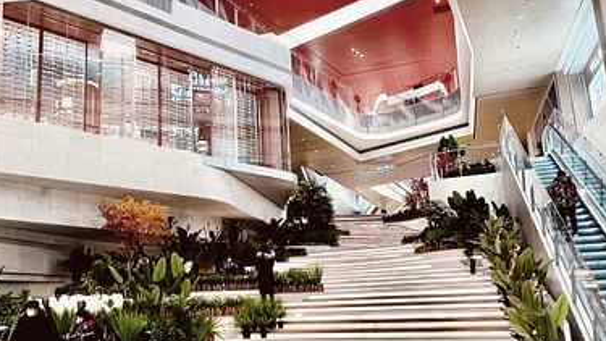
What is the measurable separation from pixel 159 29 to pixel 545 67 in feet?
39.0

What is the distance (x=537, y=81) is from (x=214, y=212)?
462 inches

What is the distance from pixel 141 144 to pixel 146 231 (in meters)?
2.29

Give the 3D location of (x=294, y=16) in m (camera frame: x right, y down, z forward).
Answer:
(-0.36, -5.72, 20.63)

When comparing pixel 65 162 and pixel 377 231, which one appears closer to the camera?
pixel 65 162

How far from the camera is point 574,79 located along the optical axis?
637 inches

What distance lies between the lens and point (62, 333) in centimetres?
734

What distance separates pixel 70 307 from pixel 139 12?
328 inches

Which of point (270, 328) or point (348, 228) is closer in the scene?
point (270, 328)

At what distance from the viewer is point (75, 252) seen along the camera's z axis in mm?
11459

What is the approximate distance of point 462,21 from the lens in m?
14.3

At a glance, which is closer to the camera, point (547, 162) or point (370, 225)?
point (547, 162)

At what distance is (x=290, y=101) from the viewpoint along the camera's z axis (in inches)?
731

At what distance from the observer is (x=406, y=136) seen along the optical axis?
2430cm

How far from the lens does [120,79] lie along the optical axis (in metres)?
12.5

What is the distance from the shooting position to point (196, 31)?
14714mm

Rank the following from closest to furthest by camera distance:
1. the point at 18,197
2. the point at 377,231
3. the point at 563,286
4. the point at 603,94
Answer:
1. the point at 563,286
2. the point at 18,197
3. the point at 603,94
4. the point at 377,231

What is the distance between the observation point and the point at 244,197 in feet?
50.5

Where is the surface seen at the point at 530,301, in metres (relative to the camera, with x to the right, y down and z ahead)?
(2.34, 1.36, 5.75)

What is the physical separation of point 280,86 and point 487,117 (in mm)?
9591

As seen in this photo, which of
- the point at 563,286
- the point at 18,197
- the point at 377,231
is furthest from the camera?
the point at 377,231

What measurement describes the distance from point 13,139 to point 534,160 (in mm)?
13534

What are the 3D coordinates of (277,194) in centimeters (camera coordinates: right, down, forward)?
(-87, 80, 1746)
